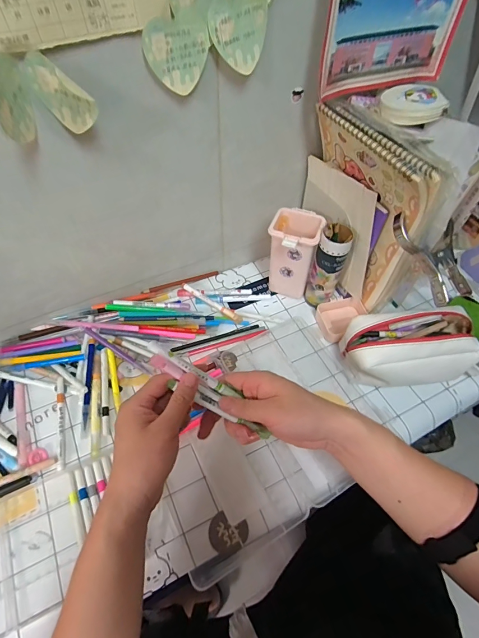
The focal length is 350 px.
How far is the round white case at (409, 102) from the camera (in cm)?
44.1
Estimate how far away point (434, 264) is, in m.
0.468
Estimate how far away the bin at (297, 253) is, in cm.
60.1
